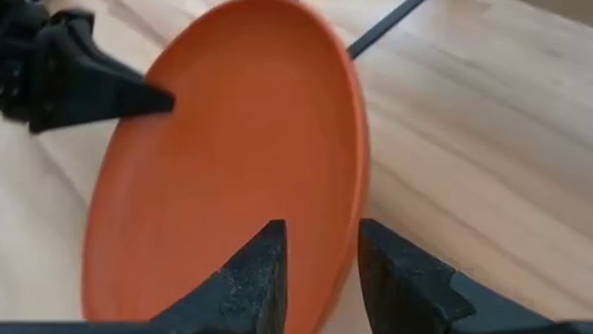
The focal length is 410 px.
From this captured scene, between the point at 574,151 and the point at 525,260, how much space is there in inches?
3.39

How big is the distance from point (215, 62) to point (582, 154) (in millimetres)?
236

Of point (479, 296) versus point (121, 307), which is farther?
point (121, 307)

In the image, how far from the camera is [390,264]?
0.081 meters

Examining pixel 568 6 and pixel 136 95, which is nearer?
pixel 568 6

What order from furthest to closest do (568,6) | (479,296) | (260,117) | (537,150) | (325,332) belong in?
(537,150)
(325,332)
(260,117)
(568,6)
(479,296)

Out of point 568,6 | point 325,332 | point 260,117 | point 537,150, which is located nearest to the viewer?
point 568,6

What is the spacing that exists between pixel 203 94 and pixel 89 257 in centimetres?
11.3

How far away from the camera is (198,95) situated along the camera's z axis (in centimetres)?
24.0

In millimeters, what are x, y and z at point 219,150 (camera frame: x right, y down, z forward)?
(-42, -9, 222)

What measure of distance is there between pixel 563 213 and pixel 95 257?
10.74 inches

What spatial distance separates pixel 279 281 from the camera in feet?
0.274

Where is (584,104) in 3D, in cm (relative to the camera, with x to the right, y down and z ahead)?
(19.7, -4.3, 28.5)

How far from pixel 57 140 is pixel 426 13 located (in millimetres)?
338

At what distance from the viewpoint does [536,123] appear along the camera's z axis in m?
0.283

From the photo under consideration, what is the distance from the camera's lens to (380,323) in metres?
0.089

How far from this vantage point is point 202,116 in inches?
9.27

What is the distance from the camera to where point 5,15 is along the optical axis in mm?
203

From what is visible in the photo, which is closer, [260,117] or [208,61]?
[260,117]

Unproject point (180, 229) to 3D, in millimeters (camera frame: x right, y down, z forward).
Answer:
(-62, 33, 219)

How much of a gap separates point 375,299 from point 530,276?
0.593 feet

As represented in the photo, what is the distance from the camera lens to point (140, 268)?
8.71 inches

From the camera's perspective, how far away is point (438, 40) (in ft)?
1.119
